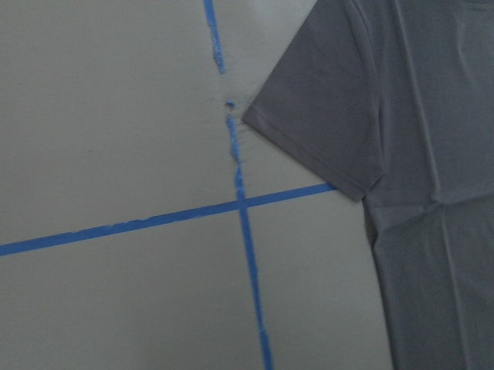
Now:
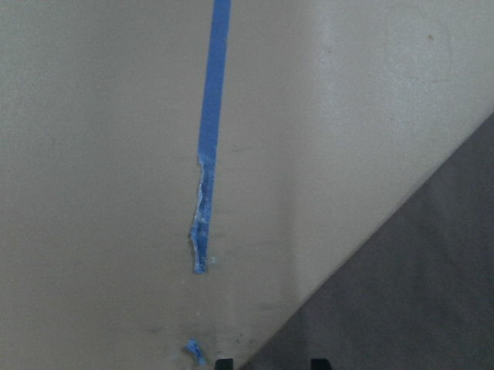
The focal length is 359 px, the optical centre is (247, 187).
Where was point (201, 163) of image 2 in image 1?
[207, 24]
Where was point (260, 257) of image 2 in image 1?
[244, 62]
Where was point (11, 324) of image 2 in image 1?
[145, 110]
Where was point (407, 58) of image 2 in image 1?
out of view
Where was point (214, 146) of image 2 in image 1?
[211, 15]
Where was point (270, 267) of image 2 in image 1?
[250, 66]
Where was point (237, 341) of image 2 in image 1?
[244, 98]
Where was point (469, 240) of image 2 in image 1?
[326, 42]
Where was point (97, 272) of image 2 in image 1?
[176, 81]
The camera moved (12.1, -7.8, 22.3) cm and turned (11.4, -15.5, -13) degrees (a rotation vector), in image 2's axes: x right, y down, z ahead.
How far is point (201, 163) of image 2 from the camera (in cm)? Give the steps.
Same point in image 1: (207, 24)
Lens distortion: small
Without the rotation = (207, 24) rotated by (-11.4, 15.5, 13) degrees = (332, 108)
Disparity in x = 332 - 201 = 131 px
Pixels from centre = 332 - 247 = 85 px
Depth = (focal length × move right - pixels from centre × move ahead) / disparity = (359 × 12.1 - 85 × 22.3) / 131 = (4343.9 - 1895.5) / 131 = 2448.4 / 131 = 18.7 cm
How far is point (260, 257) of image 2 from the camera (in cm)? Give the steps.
Same point in image 1: (244, 62)
Lens distortion: small
Without the rotation = (244, 62) rotated by (-11.4, 15.5, 13) degrees = (361, 148)
Disparity in y = 148 - 257 = -109 px
Pixels from centre = 148 - 187 = -39 px
Depth = (focal length × move down - pixels from centre × move ahead) / disparity = (359 × (-7.8) - (-39) × 22.3) / (-109) = (-2800.2 - (-869.7)) / (-109) = -1930.5 / (-109) = 17.7 cm
